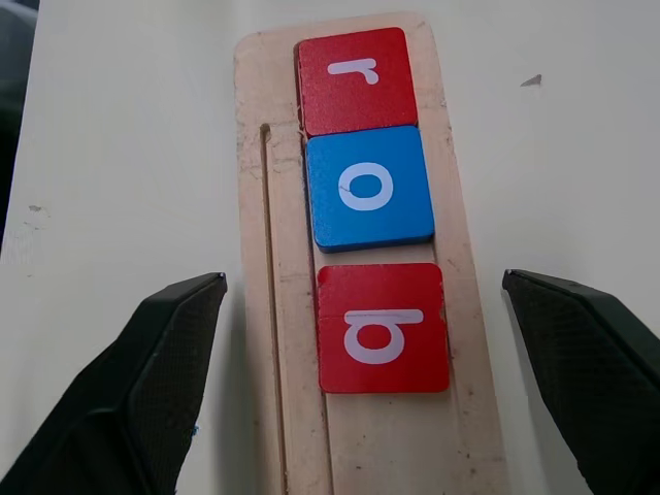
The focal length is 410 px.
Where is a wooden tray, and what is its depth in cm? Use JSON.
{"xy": [420, 443], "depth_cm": 9.2}
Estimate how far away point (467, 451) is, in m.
0.091
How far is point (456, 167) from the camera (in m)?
0.109
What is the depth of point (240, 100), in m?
0.118
